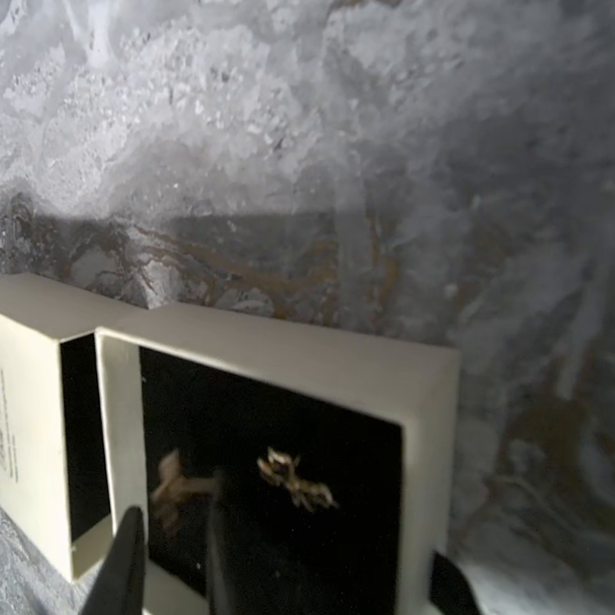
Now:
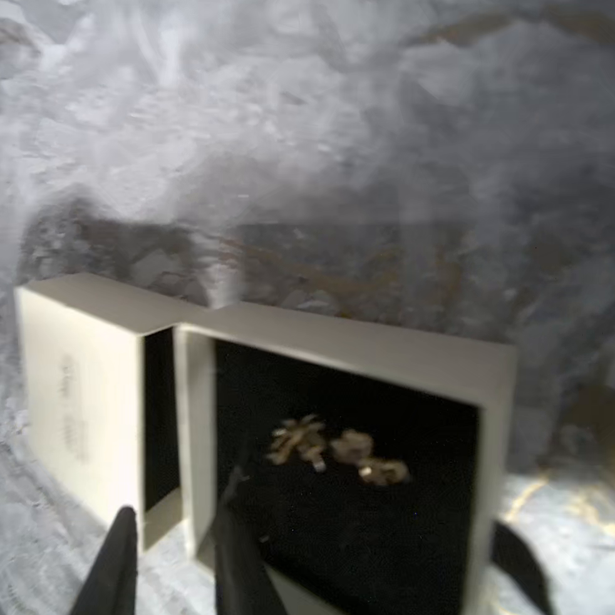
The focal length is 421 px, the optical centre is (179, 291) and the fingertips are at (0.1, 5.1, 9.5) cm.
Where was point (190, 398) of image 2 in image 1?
[113, 411]
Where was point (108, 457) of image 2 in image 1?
[36, 475]
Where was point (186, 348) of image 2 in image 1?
[104, 356]
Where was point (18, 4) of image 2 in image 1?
out of view
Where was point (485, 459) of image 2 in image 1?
[409, 484]
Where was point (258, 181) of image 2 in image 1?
[190, 169]
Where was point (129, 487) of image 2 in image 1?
[59, 508]
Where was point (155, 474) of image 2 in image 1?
[87, 494]
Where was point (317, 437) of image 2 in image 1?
[244, 456]
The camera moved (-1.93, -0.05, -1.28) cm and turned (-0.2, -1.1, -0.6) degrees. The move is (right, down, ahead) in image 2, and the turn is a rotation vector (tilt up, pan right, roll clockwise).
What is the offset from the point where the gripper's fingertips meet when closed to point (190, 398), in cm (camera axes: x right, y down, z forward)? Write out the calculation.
Match in image 1: (113, 411)
Lens distortion: small
Corrected for the turn = (113, 411) rotated by (0.2, 1.1, 0.6) degrees = (120, 408)
Disparity in x = 120 - 190 = -70 px
Pixels from centre = 120 - 179 = -59 px
Depth = (focal length * move right - pixels from centre * move ahead) / disparity = (421 * (-1.93) - (-59) * (-1.28)) / (-70) = (-812.53 - 75.52) / (-70) = -888.05 / (-70) = 12.7 cm
Right of the camera ≈ 0.3 cm
Down from the camera ≈ 3.0 cm
From the fingertips = (right, down, depth) - fingertips = (0.3, 3.0, 12.7) - (0.1, 5.1, 9.5) = (0.2, -2.1, 3.2) cm
Is that point where the fingertips would close? no
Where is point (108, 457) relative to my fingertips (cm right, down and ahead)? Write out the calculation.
Match in image 1: (36, 475)
Lens distortion: small
Corrected for the turn = (36, 475) rotated by (0.2, 1.1, 0.6) degrees = (43, 471)
Disparity in x = 43 - 108 = -65 px
Pixels from centre = 43 - 179 = -136 px
Depth = (focal length * move right - pixels from centre * move ahead) / disparity = (421 * (-1.93) - (-136) * (-1.28)) / (-65) = (-812.53 - 174.08) / (-65) = -986.61 / (-65) = 15.2 cm
Right of the camera ≈ -2.6 cm
Down from the camera ≈ 5.6 cm
From the fingertips = (right, down, depth) - fingertips = (-2.6, 5.6, 15.2) - (0.1, 5.1, 9.5) = (-2.7, 0.5, 5.7) cm
Is that point where the fingertips would close? no
